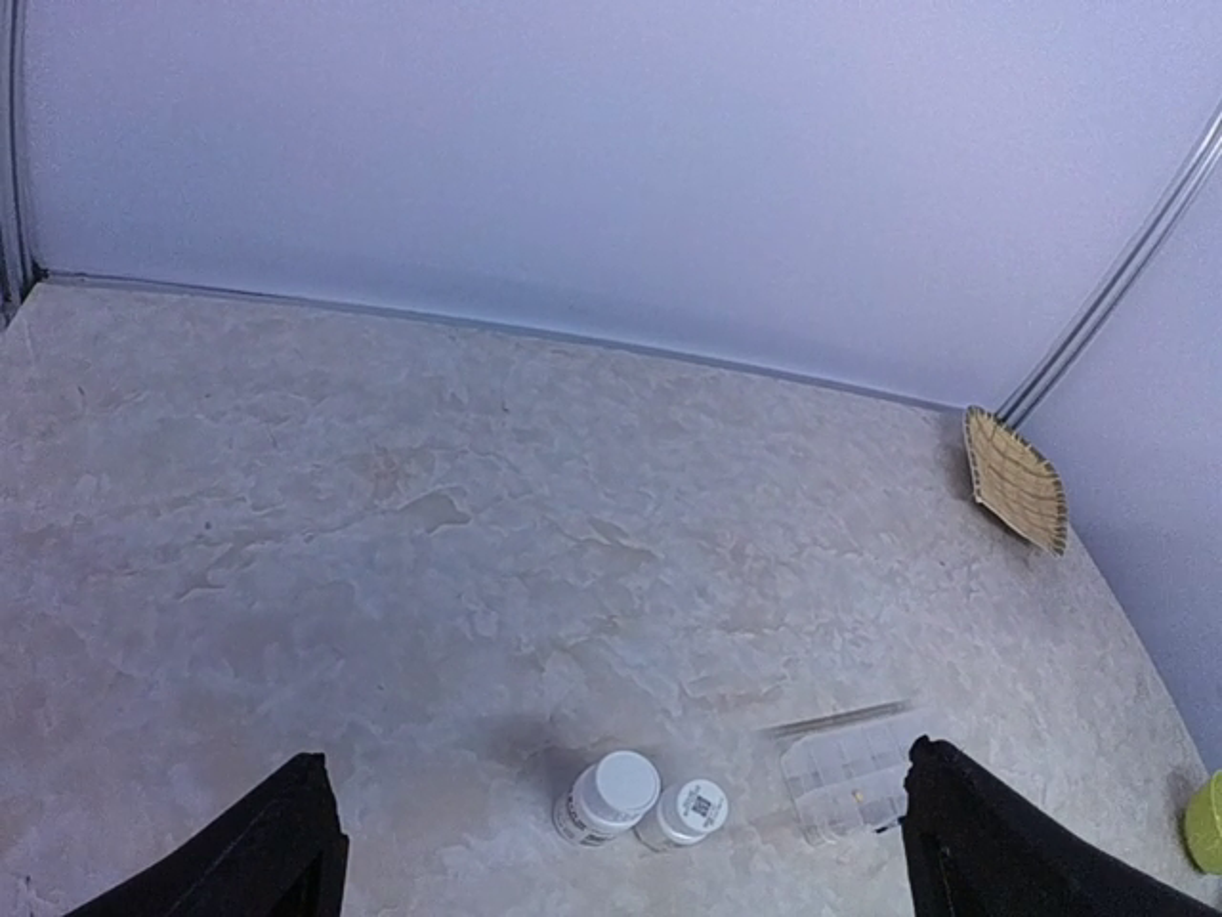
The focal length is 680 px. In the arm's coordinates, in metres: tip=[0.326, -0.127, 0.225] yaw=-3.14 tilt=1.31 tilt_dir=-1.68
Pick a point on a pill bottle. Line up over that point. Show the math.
Pill bottle: at (617, 788)
Going straight down, the gripper lands: below the picture
Gap right in the picture ≈ 0.063 m
Gap up in the picture ≈ 0.064 m
Picture right, in the arm's axes = (cos(yaw), sin(yaw)) = (cos(-3.14), sin(-3.14)) = (-1.000, -0.002)
Picture up, in the arm's axes = (-sin(yaw), cos(yaw)) = (0.002, -1.000)
Move = gap right * picture right + gap up * picture up = 0.063 * (-1.000, -0.002) + 0.064 * (0.002, -1.000) = (-0.063, -0.064) m
New position = tip + move = (0.326, -0.127) + (-0.063, -0.064) = (0.263, -0.191) m
Distance to move = sqrt((-0.063)^2 + (-0.064)^2) = 0.090 m
Lined up to begin with (within 0.02 m)? 0.090 >= 0.02, so no
